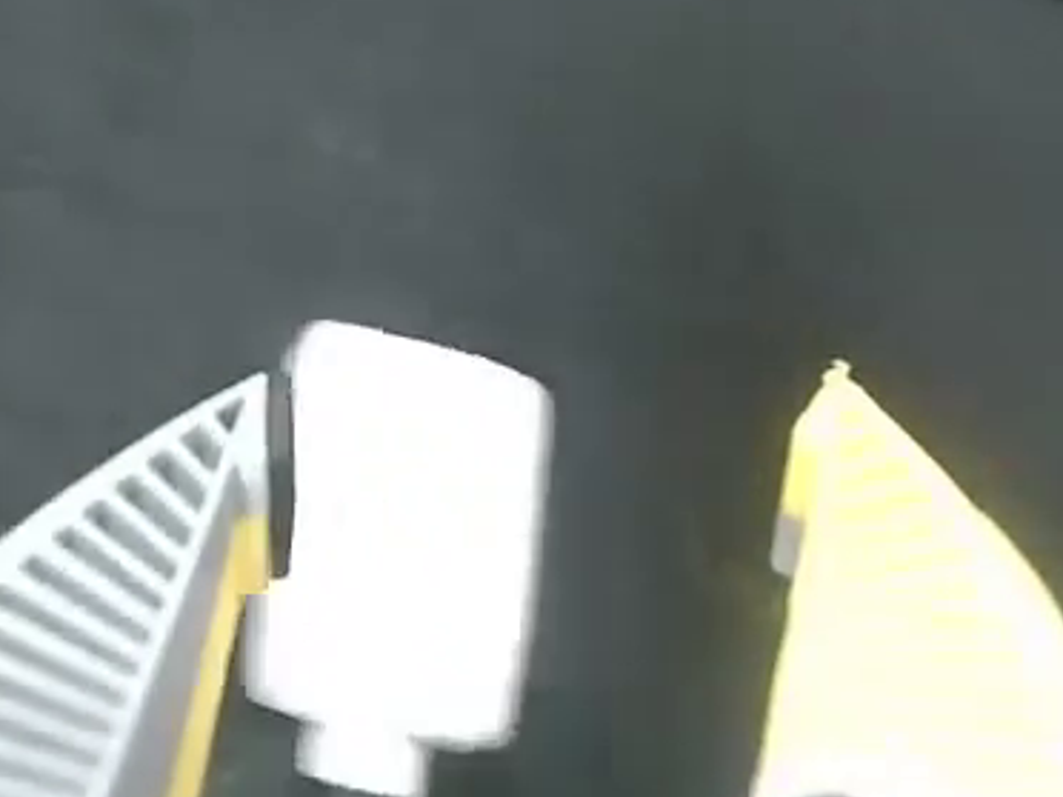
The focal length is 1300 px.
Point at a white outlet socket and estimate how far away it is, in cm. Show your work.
Position in the image: (398, 544)
Edge pixels: (362, 792), (432, 344)
Span in pixels = √((432 - 362)² + (792 - 344)²) = 453 px
Physical span ≈ 5.8 cm
Distance = focal length · physical span / span in pixels = 1300 · 5.8 / 453 = 16.6 cm
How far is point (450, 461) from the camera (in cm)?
17.4
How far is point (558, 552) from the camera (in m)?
0.19
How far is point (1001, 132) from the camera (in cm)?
23.6
